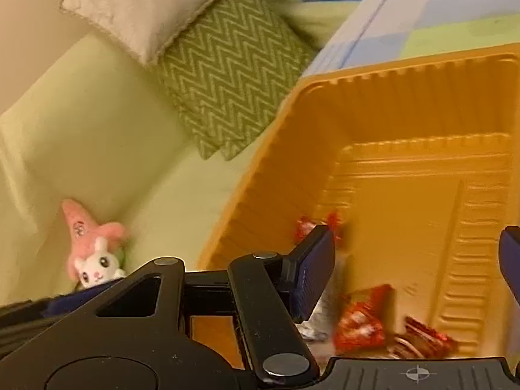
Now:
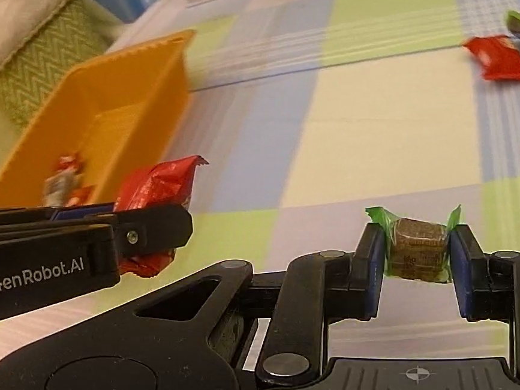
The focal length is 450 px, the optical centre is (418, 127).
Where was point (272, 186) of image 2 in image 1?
out of view
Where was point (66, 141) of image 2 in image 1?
[305, 192]
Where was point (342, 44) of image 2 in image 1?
out of view
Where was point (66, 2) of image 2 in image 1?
out of view
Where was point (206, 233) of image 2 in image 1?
out of view
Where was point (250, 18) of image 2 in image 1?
out of view
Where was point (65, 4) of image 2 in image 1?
out of view
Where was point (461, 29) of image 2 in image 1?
out of view
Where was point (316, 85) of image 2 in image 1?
out of view
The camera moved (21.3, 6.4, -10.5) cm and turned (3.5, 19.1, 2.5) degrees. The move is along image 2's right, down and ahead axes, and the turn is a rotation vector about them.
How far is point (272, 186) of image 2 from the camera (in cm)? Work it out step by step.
In image 1: out of view, so can't triangulate
Estimated depth ≈ 33.3 cm
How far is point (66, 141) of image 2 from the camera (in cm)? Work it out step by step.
In image 1: (305, 192)
Lens distortion: too large to triangulate
Estimated depth ≈ 40.9 cm
